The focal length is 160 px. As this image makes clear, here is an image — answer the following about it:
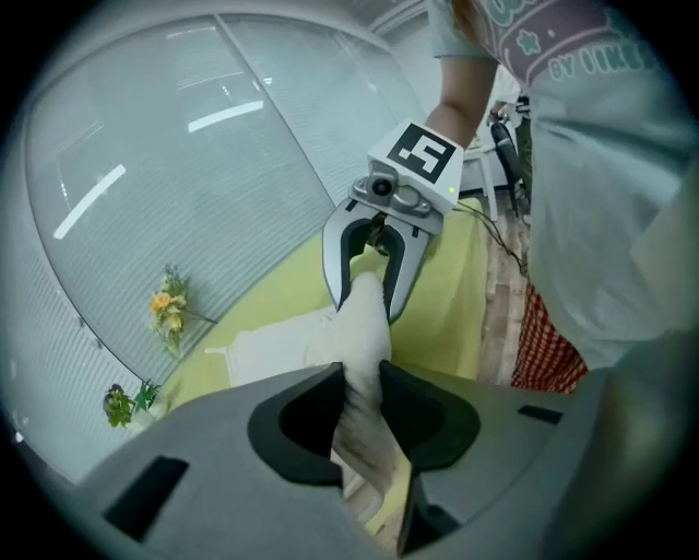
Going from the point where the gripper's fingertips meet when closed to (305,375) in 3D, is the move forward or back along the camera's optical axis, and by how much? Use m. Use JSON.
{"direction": "back", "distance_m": 0.024}

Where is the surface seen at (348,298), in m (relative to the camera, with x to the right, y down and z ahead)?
(-0.004, 0.015, 0.138)

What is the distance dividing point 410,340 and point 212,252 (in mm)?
628

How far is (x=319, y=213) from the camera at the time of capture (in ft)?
2.348

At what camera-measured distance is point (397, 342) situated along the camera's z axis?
0.487 feet

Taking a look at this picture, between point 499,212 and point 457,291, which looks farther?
point 499,212

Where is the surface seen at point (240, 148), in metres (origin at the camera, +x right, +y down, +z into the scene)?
(-0.425, -0.496, 0.447)

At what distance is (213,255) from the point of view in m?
0.454

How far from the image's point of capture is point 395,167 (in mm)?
126

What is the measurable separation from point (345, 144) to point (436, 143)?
2.930 feet

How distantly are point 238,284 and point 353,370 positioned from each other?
1.925ft

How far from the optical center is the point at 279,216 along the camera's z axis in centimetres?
59.7

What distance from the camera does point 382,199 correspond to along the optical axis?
0.143m

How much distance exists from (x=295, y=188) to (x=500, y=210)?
212.3 cm

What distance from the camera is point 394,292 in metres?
0.137

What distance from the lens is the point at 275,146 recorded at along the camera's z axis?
532mm

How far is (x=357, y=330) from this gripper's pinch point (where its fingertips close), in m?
0.019

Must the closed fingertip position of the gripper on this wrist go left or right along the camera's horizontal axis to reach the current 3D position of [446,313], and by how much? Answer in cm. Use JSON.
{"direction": "right", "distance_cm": 8.2}

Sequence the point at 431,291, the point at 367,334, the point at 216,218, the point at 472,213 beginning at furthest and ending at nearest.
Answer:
the point at 216,218, the point at 472,213, the point at 431,291, the point at 367,334

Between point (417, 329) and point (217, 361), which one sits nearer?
point (417, 329)

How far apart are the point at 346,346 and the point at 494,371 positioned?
3.125ft

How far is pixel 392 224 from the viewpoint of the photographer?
152 millimetres

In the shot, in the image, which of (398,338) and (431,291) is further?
(431,291)

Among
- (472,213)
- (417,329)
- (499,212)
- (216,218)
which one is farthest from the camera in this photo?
(499,212)

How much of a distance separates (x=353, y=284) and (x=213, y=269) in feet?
1.862

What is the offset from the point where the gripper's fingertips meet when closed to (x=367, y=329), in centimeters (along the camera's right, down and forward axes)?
(0.2, -1.6, 1.0)

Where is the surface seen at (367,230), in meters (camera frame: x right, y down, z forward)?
(0.014, -0.052, 0.168)
